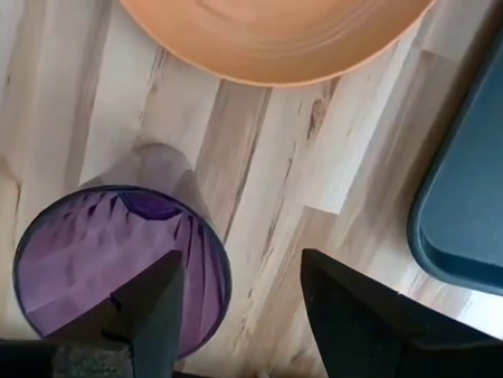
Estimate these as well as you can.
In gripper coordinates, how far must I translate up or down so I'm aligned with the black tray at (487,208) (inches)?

Down: 2.5 inches.

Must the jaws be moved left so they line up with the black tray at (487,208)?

No.

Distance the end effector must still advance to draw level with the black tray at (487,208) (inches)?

8.2 inches.

